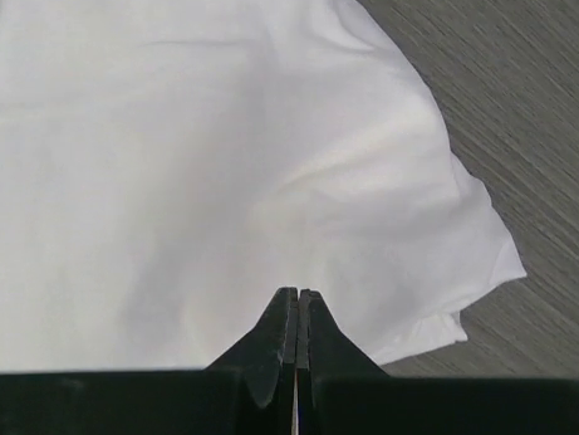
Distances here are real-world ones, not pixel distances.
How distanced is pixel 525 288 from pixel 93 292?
8.78 inches

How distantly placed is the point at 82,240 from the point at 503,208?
21.0cm

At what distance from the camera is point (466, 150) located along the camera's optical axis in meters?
0.258

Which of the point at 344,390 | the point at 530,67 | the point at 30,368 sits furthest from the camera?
the point at 530,67

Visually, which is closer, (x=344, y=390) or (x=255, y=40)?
(x=344, y=390)

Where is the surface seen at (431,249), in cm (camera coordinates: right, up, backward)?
(6.5, -1.5, -22.2)

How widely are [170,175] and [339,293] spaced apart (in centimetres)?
8.8

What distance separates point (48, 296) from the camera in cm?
19.7

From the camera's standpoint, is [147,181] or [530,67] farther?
[530,67]

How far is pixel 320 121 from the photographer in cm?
21.4

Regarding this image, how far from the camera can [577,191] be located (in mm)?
275

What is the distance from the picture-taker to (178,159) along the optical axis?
0.205 meters

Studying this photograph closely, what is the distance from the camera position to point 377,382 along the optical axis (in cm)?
3.4

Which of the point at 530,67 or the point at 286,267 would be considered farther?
the point at 530,67

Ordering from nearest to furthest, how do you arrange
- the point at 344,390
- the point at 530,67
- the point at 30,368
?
1. the point at 344,390
2. the point at 30,368
3. the point at 530,67

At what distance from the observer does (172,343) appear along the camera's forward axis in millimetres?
208

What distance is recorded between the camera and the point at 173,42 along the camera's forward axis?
0.201 meters

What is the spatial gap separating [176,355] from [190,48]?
0.415 feet

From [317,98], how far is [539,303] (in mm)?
174

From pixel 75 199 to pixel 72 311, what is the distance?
1.77 inches

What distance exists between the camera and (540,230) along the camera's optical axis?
10.64 inches

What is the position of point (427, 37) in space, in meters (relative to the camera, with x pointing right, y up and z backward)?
(0.070, 0.092, -0.252)

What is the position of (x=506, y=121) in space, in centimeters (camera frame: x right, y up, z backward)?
(11.7, 5.2, -26.3)
